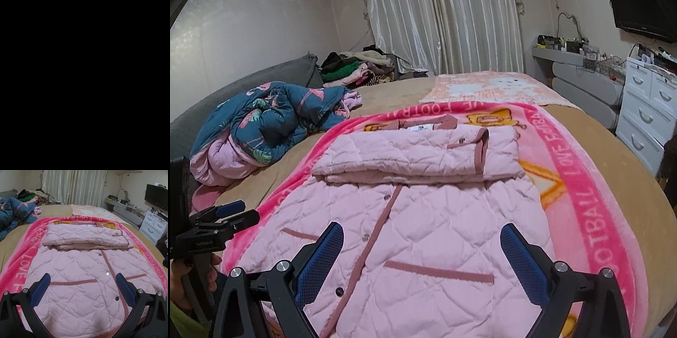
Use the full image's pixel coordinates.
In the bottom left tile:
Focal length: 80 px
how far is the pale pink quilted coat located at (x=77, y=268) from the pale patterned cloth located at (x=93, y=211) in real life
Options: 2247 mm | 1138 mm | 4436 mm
1138 mm
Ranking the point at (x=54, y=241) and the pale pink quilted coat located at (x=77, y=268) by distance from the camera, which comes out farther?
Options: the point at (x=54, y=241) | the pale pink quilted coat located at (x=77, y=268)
the point at (x=54, y=241)
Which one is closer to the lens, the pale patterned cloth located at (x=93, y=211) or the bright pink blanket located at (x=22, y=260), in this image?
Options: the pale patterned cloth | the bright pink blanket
the bright pink blanket
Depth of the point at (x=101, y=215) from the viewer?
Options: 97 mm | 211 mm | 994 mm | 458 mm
994 mm
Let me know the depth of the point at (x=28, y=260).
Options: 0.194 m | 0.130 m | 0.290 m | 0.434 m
0.290 m
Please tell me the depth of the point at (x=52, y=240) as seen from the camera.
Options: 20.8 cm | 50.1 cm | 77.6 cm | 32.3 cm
32.3 cm
